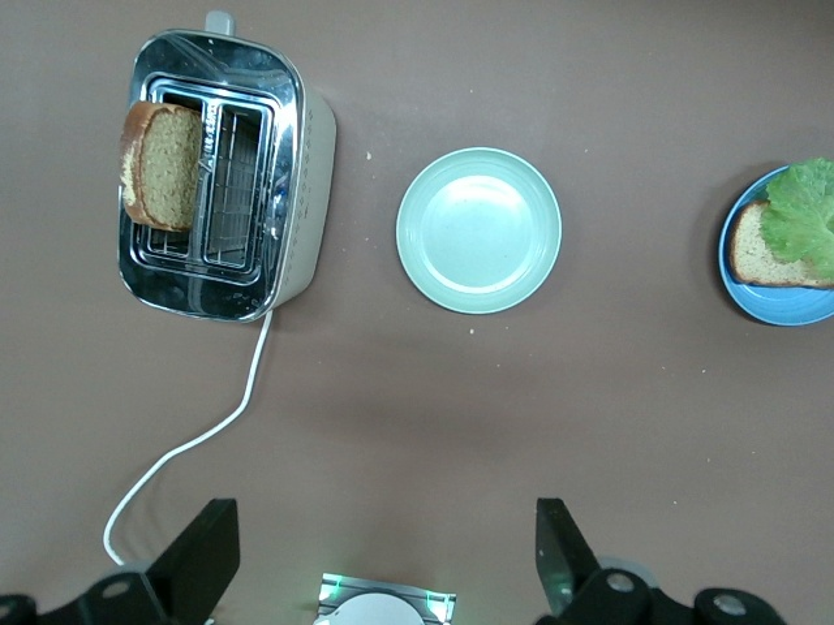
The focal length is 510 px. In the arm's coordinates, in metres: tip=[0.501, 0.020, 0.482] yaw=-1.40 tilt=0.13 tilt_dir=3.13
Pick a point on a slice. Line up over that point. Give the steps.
Slice: pixel (163, 133)
Spot straight below the gripper: (421, 286)
Gap right in the picture ≈ -0.205 m
Gap up in the picture ≈ 0.158 m
Picture right, in the arm's axes = (cos(yaw), sin(yaw)) = (cos(-1.40), sin(-1.40)) = (0.170, -0.985)
Picture up, in the arm's axes = (-sin(yaw), cos(yaw)) = (0.985, 0.170)
Move = gap right × picture right + gap up × picture up = -0.205 × (0.170, -0.985) + 0.158 × (0.985, 0.170) = (0.121, 0.229) m
New position = tip + move = (0.501, 0.020) + (0.121, 0.229) = (0.622, 0.249) m
Length of the move = √(0.121² + 0.229²) = 0.259 m
Lined up already (within 0.02 m)? 0.259 ≥ 0.02, so no
